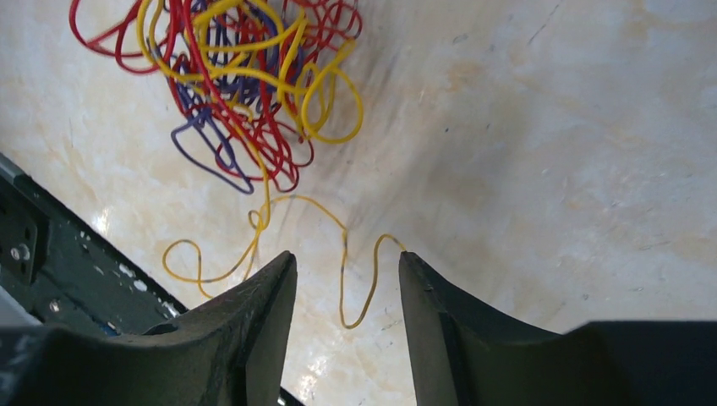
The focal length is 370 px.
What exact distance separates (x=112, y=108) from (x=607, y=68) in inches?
10.62

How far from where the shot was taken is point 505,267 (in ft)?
0.530

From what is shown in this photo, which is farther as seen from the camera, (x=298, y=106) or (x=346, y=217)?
(x=346, y=217)

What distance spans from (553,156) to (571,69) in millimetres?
32

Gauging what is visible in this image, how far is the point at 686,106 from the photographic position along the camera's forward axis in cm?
12.5

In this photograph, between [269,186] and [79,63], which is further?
[79,63]

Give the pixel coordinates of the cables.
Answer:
(238, 76)

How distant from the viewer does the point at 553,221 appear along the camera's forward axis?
150 mm

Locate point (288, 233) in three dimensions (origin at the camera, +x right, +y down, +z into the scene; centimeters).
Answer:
(-3.9, 1.6, 20.2)

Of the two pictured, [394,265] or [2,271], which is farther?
[2,271]

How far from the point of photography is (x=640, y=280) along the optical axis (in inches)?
5.61

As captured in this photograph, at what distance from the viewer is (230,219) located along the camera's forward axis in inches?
8.52

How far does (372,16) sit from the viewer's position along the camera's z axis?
15.9 centimetres

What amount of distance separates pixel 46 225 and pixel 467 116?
32.6 centimetres

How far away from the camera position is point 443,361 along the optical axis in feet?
0.253

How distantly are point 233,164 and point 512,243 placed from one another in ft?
0.467

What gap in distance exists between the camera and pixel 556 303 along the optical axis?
0.156m

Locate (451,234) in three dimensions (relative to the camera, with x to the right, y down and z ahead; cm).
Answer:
(4.2, 1.3, 16.7)
